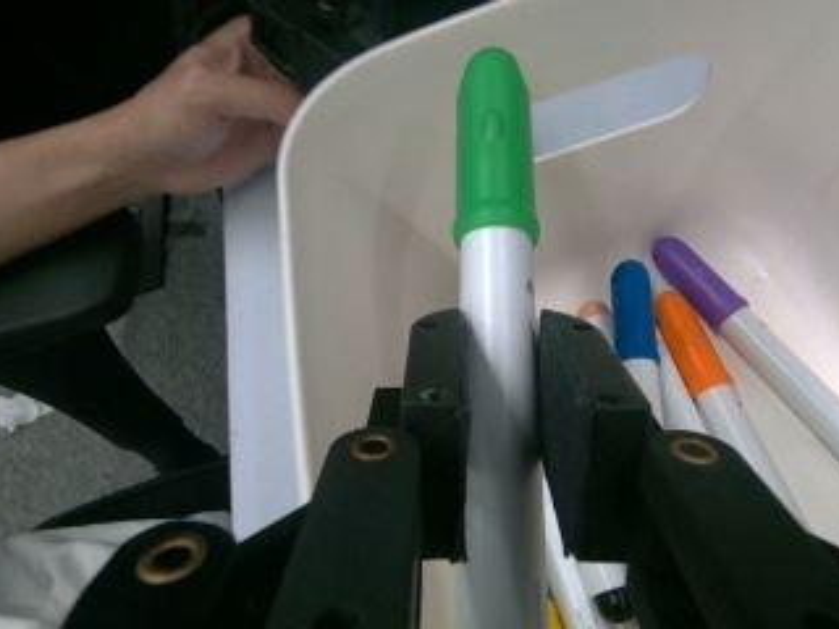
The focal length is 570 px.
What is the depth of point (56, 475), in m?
1.070
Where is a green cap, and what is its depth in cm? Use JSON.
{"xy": [491, 221], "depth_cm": 11.6}
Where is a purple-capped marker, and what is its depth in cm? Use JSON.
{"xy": [790, 386], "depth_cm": 22.3}
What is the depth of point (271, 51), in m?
0.254
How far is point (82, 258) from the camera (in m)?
0.314
